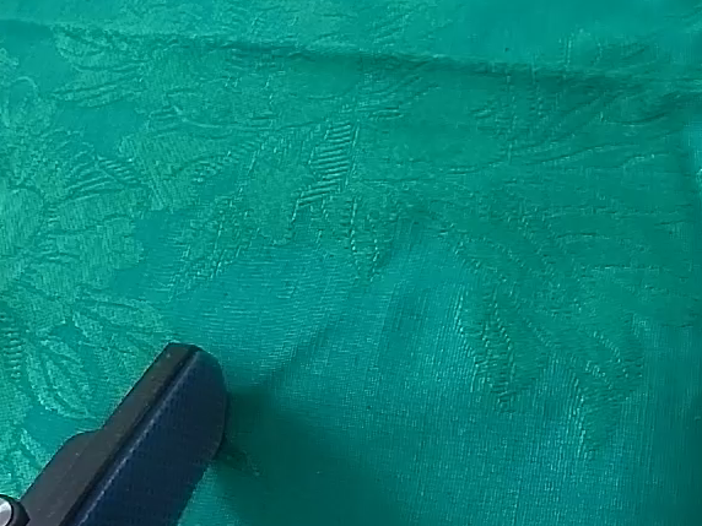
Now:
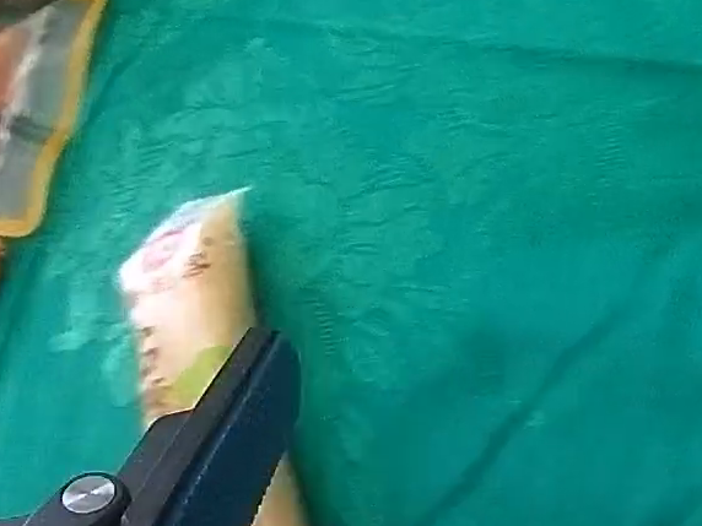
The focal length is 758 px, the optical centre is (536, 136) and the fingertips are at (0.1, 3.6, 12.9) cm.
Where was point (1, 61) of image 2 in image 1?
out of view
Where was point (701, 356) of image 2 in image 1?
[427, 379]
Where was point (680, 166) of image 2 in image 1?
[411, 167]
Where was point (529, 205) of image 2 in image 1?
[238, 210]
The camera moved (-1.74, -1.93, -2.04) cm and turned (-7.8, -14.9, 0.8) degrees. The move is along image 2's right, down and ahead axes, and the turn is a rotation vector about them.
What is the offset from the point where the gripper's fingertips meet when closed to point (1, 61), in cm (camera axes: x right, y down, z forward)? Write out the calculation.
In image 1: out of view, so can't triangulate
Estimated depth ~ 21.2 cm
Right of the camera ~ -18.4 cm
Down from the camera ~ -2.6 cm
Offset = (right, down, depth) - fingertips = (-18.4, -2.6, 21.2) - (0.1, 3.6, 12.9) = (-18.5, -6.2, 8.3) cm
Is that point where the fingertips would close? no
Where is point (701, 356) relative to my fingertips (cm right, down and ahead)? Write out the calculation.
In image 1: (427, 379)
Lens distortion: small
Corrected for the turn = (427, 379) rotated by (7.8, 14.9, -0.8) degrees = (628, 268)
Parallax in y = 268 - 356 = -88 px
Pixels from centre = 268 - 136 = 132 px
Depth = (focal length * move down - pixels from centre * move ahead) / parallax = (758 * (-1.93) - 132 * (-2.04)) / (-88) = (-1462.94 - (-269.28)) / (-88) = -1193.66 / (-88) = 13.6 cm
Right of the camera ~ 3.1 cm
Down from the camera ~ 4.1 cm
Offset = (right, down, depth) - fingertips = (3.1, 4.1, 13.6) - (0.1, 3.6, 12.9) = (3.0, 0.5, 0.7) cm
Is that point where the fingertips would close? maybe
